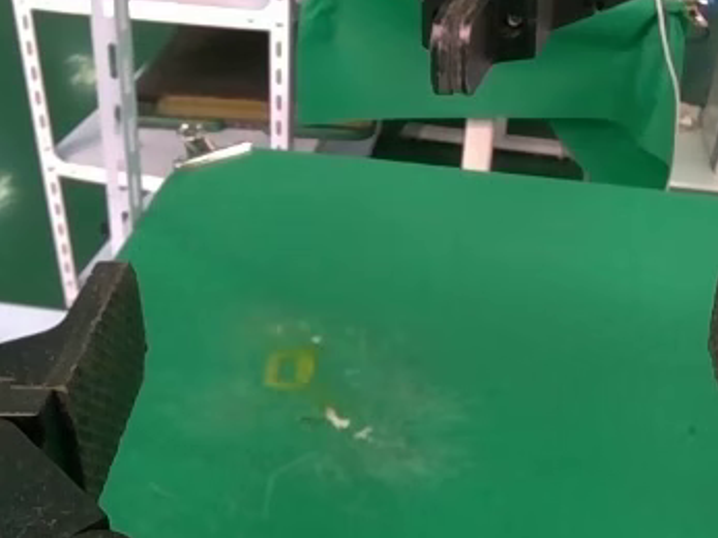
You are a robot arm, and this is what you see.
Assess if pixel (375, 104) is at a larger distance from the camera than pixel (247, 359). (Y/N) Y
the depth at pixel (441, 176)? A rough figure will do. About 84 centimeters
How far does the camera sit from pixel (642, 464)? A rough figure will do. About 56 centimeters
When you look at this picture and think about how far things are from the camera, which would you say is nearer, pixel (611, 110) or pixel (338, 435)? Pixel (338, 435)
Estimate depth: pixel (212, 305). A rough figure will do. About 66 centimeters
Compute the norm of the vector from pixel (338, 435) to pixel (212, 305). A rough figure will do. About 16 centimeters
